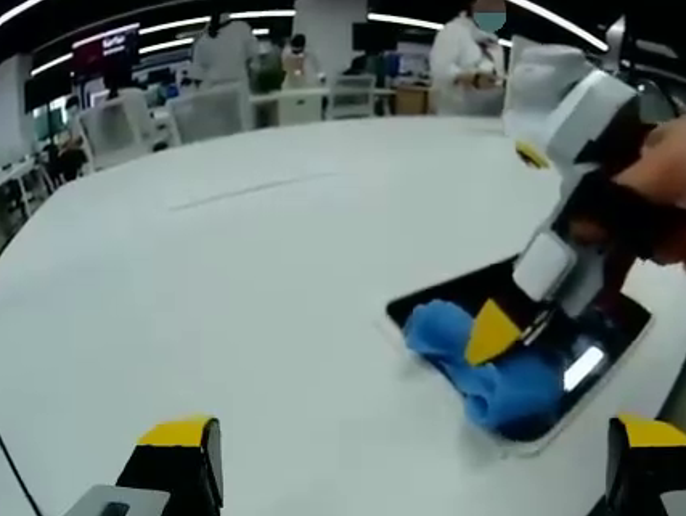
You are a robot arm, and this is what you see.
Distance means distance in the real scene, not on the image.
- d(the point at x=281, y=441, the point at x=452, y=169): 58.5 cm
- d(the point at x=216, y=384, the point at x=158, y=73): 628.9 cm
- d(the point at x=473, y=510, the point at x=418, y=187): 48.1 cm
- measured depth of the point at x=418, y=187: 53.9 cm
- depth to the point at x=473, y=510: 13.1 cm
